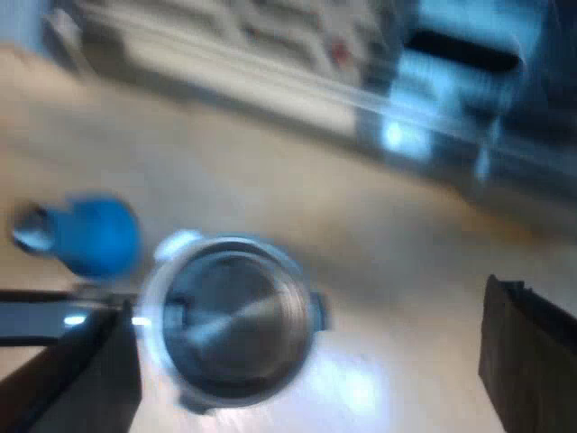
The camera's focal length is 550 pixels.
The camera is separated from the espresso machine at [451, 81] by 26.0 cm.
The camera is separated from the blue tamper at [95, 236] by 30.6 cm.
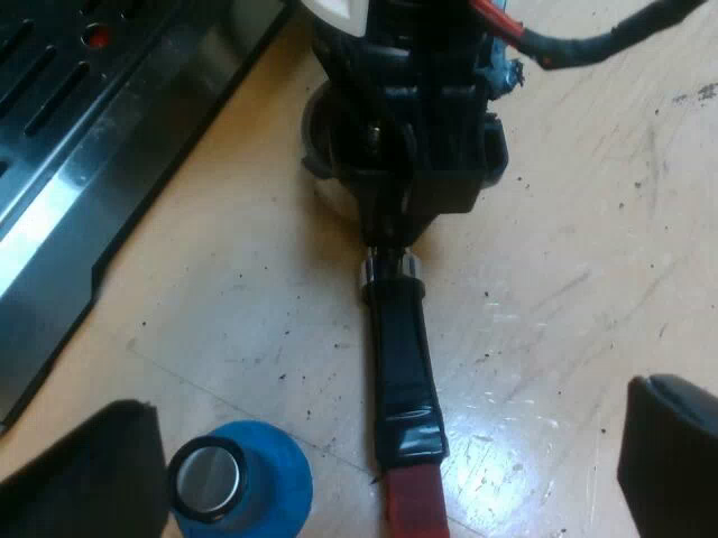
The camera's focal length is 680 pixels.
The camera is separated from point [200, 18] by 27.4 cm.
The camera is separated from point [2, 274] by 23.4 cm.
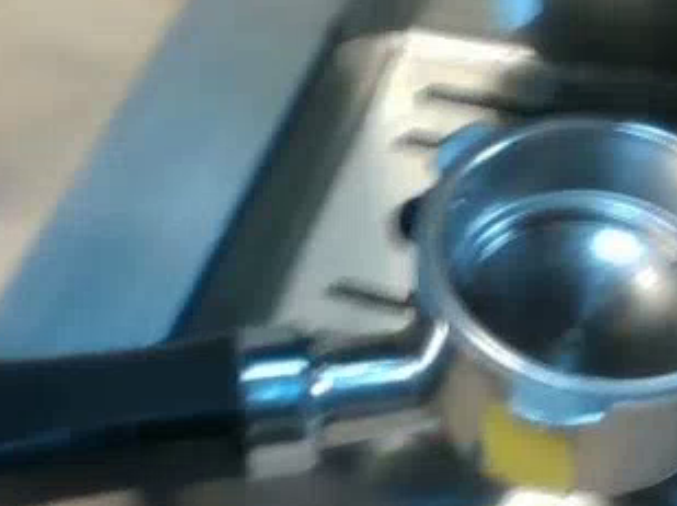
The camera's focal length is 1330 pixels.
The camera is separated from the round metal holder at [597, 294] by 27.0 cm.
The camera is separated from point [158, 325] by 34.9 cm.
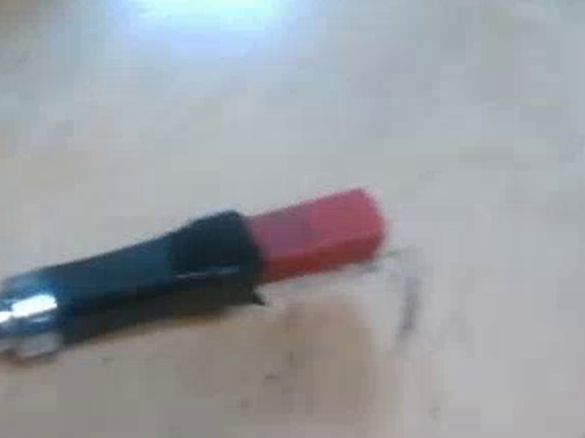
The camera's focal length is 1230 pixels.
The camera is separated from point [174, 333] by 39.7 cm.
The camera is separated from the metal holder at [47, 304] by 36.6 cm.
